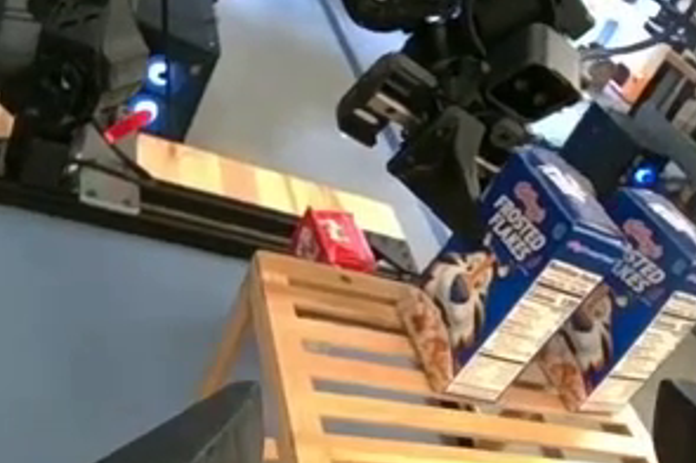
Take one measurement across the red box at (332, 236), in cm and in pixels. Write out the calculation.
Real size: about 6.1 cm
Edges: (298, 228), (369, 246)
Apparent size = sqrt((369 - 298)^2 + (246 - 228)^2) = 73 px
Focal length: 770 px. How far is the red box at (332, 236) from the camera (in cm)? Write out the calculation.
Distance from the camera = focal length * real size / apparent size = 770 * 6.1 / 73 = 64.3 cm
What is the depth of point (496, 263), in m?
0.41
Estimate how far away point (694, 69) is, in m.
4.00
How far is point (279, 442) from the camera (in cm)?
36.1
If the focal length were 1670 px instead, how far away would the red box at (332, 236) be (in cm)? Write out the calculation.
Distance from the camera = focal length * real size / apparent size = 1670 * 6.1 / 73 = 139.5 cm
